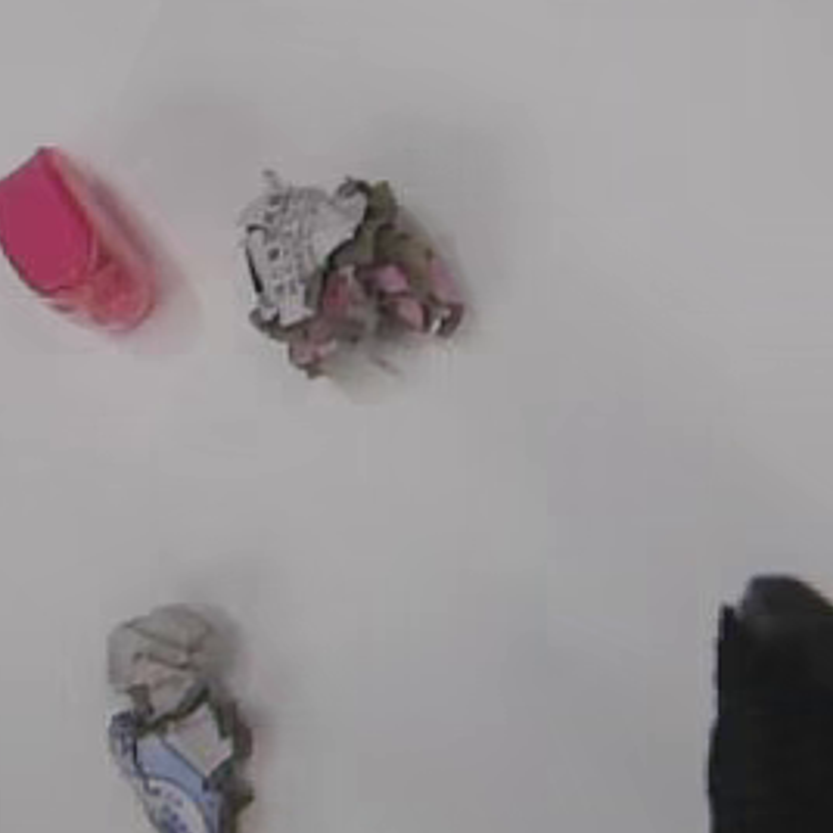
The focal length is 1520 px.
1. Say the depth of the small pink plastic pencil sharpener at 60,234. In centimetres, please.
30.5 cm
